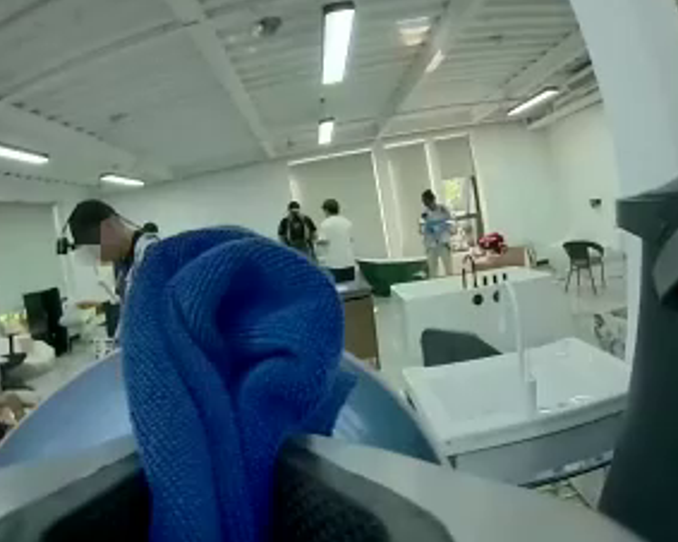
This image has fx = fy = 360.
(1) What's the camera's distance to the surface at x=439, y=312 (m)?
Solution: about 3.32 metres
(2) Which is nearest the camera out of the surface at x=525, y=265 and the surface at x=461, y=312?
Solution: the surface at x=461, y=312
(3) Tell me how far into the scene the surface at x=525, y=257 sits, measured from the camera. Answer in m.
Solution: about 4.74 metres
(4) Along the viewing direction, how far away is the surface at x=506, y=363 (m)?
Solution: about 1.28 metres
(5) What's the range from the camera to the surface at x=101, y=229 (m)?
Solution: about 1.18 metres
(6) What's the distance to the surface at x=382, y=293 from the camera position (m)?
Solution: about 5.60 metres
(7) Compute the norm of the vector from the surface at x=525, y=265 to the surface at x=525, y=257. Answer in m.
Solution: about 0.09 metres
